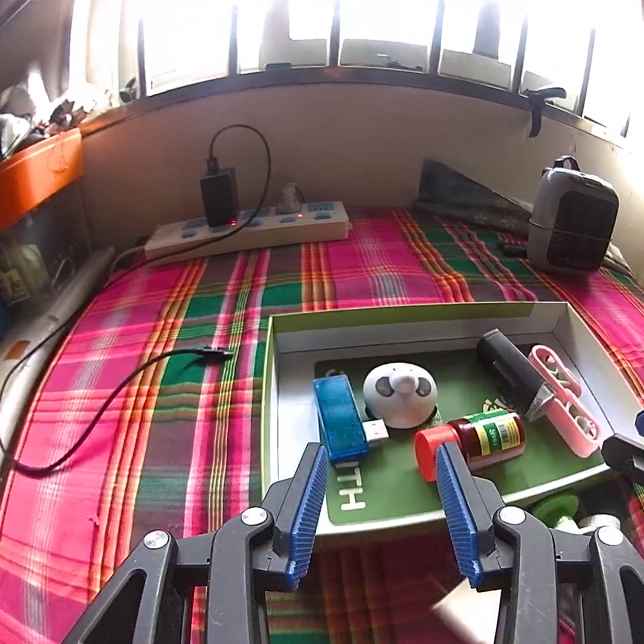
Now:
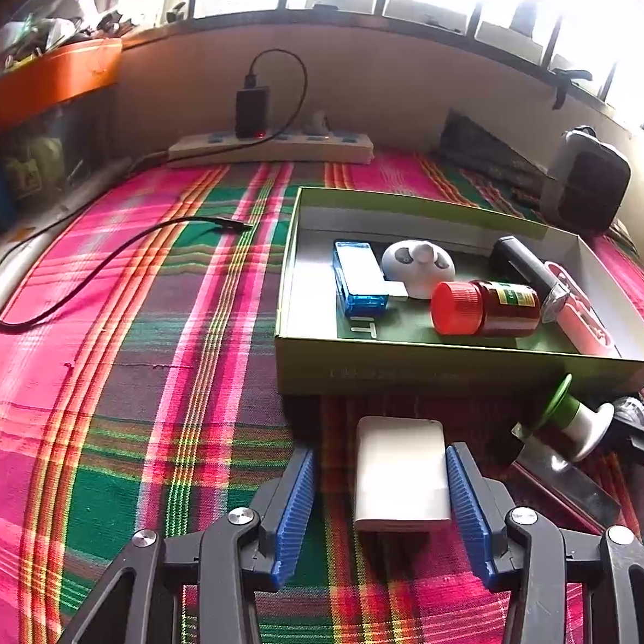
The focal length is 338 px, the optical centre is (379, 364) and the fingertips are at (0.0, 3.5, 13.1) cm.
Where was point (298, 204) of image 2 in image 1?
[272, 332]
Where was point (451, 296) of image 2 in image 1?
[430, 448]
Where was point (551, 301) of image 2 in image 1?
[538, 405]
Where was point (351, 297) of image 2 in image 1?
[333, 450]
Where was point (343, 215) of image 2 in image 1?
[320, 335]
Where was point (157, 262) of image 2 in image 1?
[150, 404]
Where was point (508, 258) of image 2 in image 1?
[492, 359]
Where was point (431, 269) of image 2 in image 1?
[413, 400]
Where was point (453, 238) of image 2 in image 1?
[437, 335]
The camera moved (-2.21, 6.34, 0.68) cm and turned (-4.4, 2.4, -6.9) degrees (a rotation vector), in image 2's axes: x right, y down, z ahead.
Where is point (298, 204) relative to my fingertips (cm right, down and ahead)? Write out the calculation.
Same point in image 1: (272, 332)
Lens distortion: too large to triangulate
Depth ≈ 19.7 cm
Right of the camera ≈ -5.2 cm
Down from the camera ≈ -10.4 cm
From the fingertips = (right, down, depth) - fingertips = (-5.2, -10.4, 19.7) - (0.0, 3.5, 13.1) = (-5.2, -13.9, 6.6) cm
Between the fingers? no
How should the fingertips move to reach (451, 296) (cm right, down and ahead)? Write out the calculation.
Same point in image 1: (430, 448)
Lens distortion: small
Corrected for the turn = (430, 448) rotated by (4.4, -2.4, 6.9) degrees = (406, 425)
Disparity in y = 425 - 296 = 129 px
Pixels from centre = 425 - 364 = 61 px
Depth = (focal length × move down - pixels from centre × move ahead) / disparity = (338 × 6.34 - 61 × 0.68) / 129 = (2142.92 - 41.48) / 129 = 2101.44 / 129 = 16.3 cm
Right of the camera ≈ 3.6 cm
Down from the camera ≈ -3.4 cm
From the fingertips = (right, down, depth) - fingertips = (3.6, -3.4, 16.3) - (0.0, 3.5, 13.1) = (3.6, -6.9, 3.2) cm
Between the fingers? no
